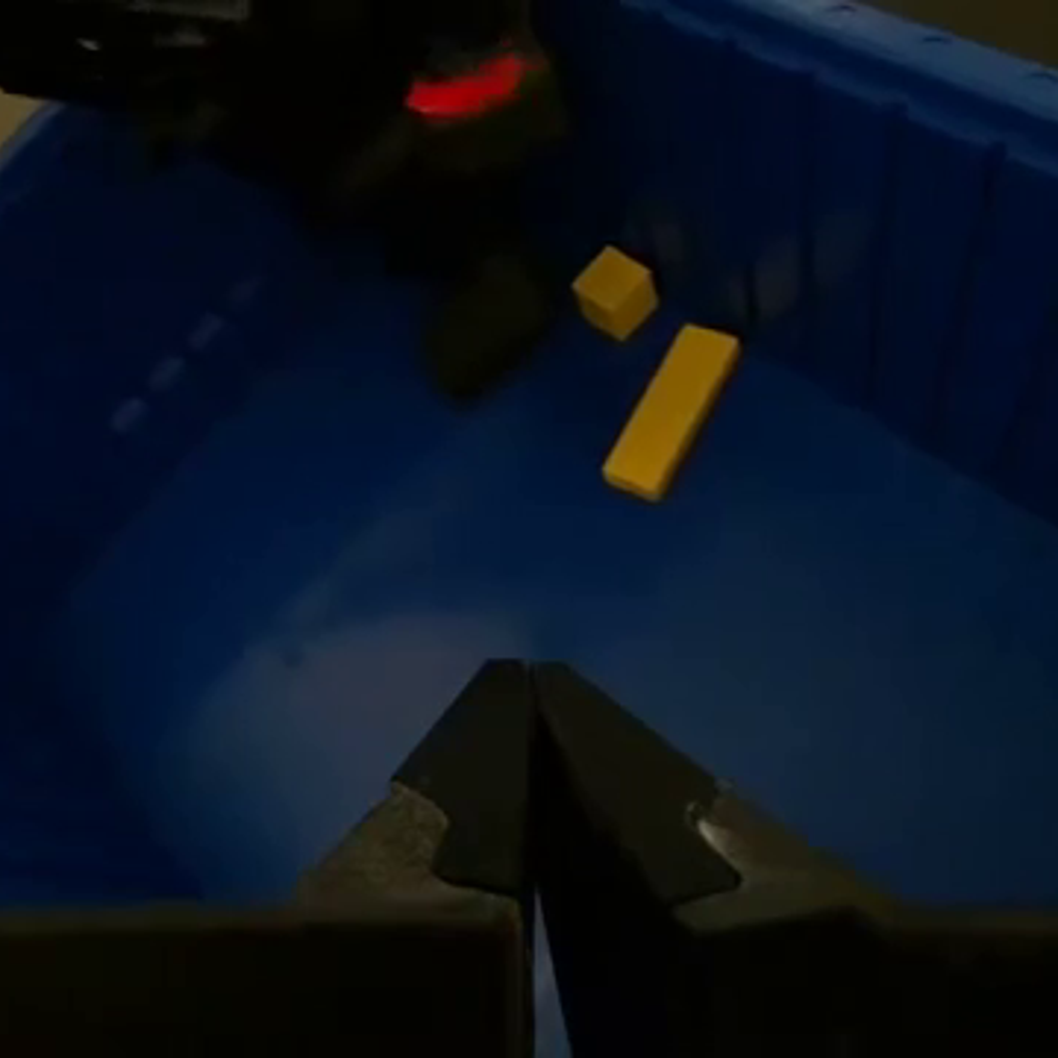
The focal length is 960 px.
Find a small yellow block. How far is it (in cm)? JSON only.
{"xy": [683, 392], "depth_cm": 46.1}
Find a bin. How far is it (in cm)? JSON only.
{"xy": [101, 553], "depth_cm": 55.9}
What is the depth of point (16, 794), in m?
0.409
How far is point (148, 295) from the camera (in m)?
0.489
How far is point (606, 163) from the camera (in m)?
0.420
